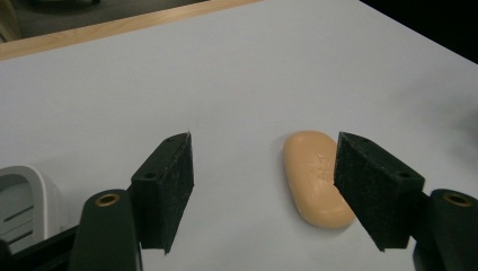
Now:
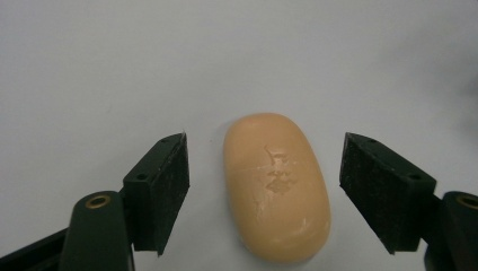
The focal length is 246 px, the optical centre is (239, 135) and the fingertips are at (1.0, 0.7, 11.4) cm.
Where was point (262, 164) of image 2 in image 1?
[313, 162]
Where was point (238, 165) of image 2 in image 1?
[297, 162]
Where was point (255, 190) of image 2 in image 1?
[309, 177]
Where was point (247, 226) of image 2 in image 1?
[305, 200]
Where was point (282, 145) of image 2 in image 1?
[325, 151]
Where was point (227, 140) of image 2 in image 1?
[286, 146]
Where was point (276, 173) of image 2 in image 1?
[323, 168]
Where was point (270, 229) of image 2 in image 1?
[320, 203]
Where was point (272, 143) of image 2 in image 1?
[319, 150]
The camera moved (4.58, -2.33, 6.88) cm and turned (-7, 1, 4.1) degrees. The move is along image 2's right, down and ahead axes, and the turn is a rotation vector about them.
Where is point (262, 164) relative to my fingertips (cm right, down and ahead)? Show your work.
In image 1: (313, 162)
Lens distortion: small
Corrected for the turn = (313, 162) rotated by (7, -1, -4.1) degrees = (309, 127)
Shift in x = 309 - 262 = 47 px
Pixels from centre = 309 - 239 = 70 px
Depth = (focal length * move right - pixels from centre * move ahead) / shift = (246 * 4.58 - 70 * 6.88) / 47 = (1126.68 - 481.6) / 47 = 645.08 / 47 = 13.7 cm
Right of the camera = (x - centre x) * depth / focal length = (262 - 239) * 13.7 / 246 = 1.3 cm
Down from the camera = (y - centre y) * depth / focal length = (164 - 135) * 13.7 / 246 = 1.6 cm
Offset = (right, down, depth) - fingertips = (1.3, 1.6, 13.7) - (1.0, 0.7, 11.4) = (0.3, 0.9, 2.3) cm
Between the fingers? no
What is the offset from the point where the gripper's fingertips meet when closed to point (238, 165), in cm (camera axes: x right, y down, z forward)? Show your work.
In image 1: (297, 162)
Lens distortion: small
Corrected for the turn = (297, 162) rotated by (7, -1, -4.1) degrees = (293, 128)
Shift in x = 293 - 238 = 55 px
Pixels from centre = 293 - 239 = 54 px
Depth = (focal length * move right - pixels from centre * move ahead) / shift = (246 * 4.58 - 54 * 6.88) / 55 = (1126.68 - 371.52) / 55 = 755.16 / 55 = 13.7 cm
Right of the camera = (x - centre x) * depth / focal length = (238 - 239) * 13.7 / 246 = -0.1 cm
Down from the camera = (y - centre y) * depth / focal length = (165 - 135) * 13.7 / 246 = 1.7 cm
Offset = (right, down, depth) - fingertips = (-0.1, 1.7, 13.7) - (1.0, 0.7, 11.4) = (-1.1, 1.0, 2.3) cm
Between the fingers? no
